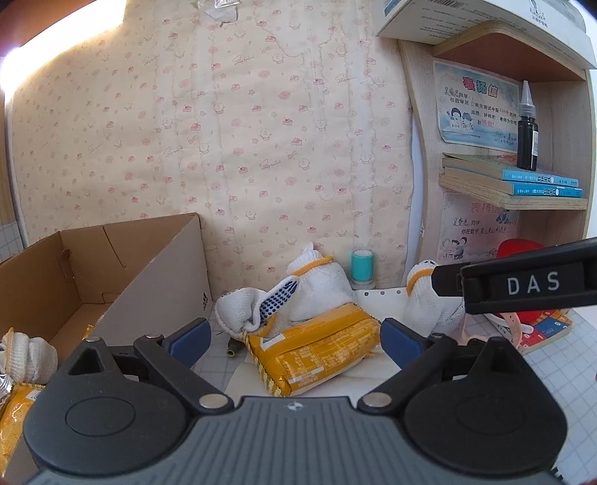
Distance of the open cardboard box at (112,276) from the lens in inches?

about 12.2 inches

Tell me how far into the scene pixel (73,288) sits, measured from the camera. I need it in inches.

about 12.1 inches

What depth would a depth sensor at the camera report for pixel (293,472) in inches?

about 1.5 inches

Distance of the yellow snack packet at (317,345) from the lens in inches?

about 8.0 inches

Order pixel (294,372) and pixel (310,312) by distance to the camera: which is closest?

pixel (294,372)

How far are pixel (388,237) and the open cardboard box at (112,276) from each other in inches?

about 14.0 inches

